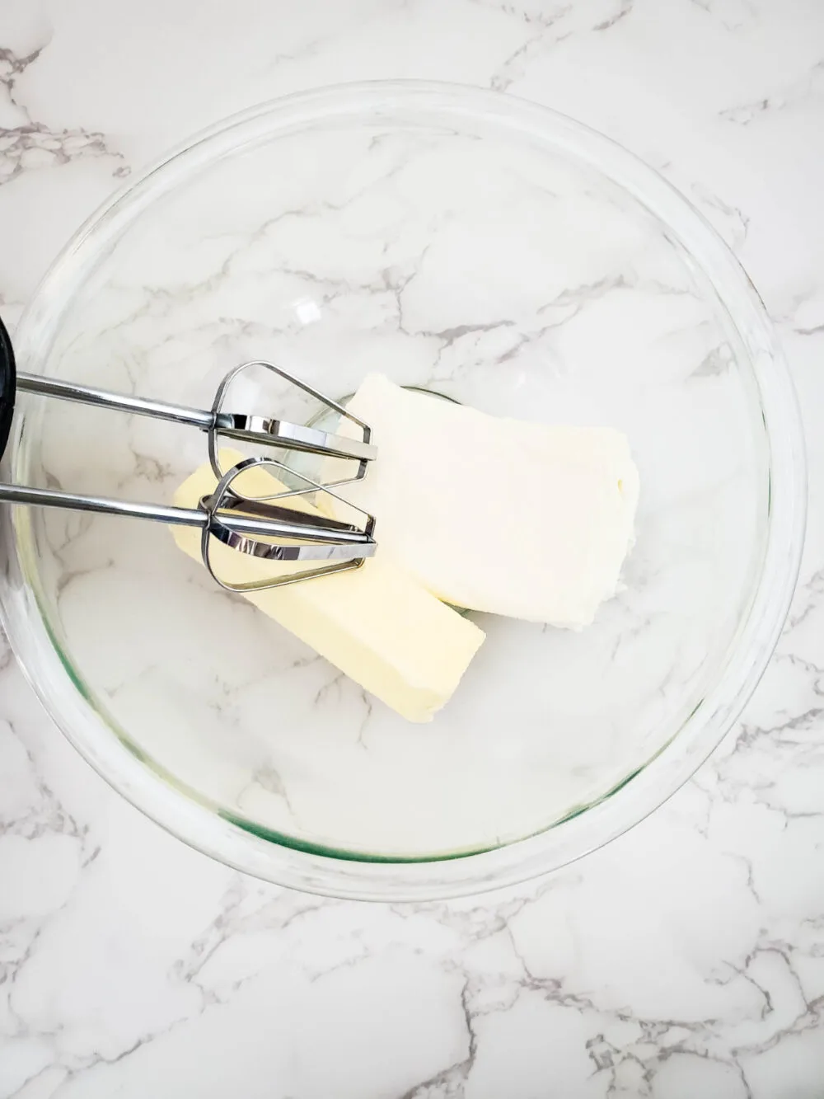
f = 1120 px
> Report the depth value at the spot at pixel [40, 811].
16.3 inches
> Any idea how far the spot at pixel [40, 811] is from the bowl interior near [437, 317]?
9.1 inches
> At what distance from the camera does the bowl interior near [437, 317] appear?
14.8 inches
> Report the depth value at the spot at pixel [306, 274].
14.6 inches
